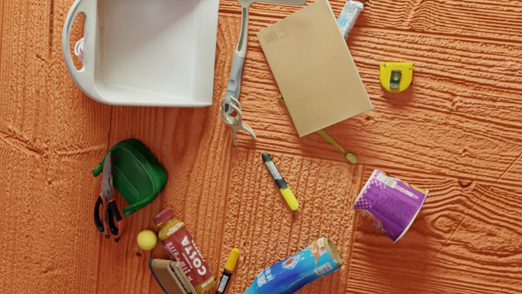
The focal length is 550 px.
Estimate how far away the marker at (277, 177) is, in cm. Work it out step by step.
Opposite edges: (263, 152), (296, 209)
Physical size parallel to the image plane ≈ 12.6 cm
Size in the image = √((296 − 263)² + (209 − 152)²) = 66 px
Distance from the camera = focal length × physical size ÷ size in the image = 550 × 12.6 ÷ 66 = 105.0 cm
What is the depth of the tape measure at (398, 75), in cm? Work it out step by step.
Opposite edges: (379, 77), (412, 77)
Physical size parallel to the image plane ≈ 6.0 cm
Size in the image = 412 − 379 = 33 px
Distance from the camera = focal length × physical size ÷ size in the image = 550 × 6.0 ÷ 33 = 100.0 cm
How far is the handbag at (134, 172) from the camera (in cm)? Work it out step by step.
Opposite edges: (125, 139), (147, 204)
Physical size parallel to the image plane ≈ 13.4 cm
Size in the image = √((147 − 125)² + (204 − 139)²) = 69 px
Distance from the camera = focal length × physical size ÷ size in the image = 550 × 13.4 ÷ 69 = 106.8 cm
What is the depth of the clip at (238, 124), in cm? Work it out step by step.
Opposite edges: (233, 96), (254, 139)
Physical size parallel to the image plane ≈ 8.9 cm
Size in the image = √((254 − 233)² + (139 − 96)²) = 48 px
Distance from the camera = focal length × physical size ÷ size in the image = 550 × 8.9 ÷ 48 = 102.0 cm
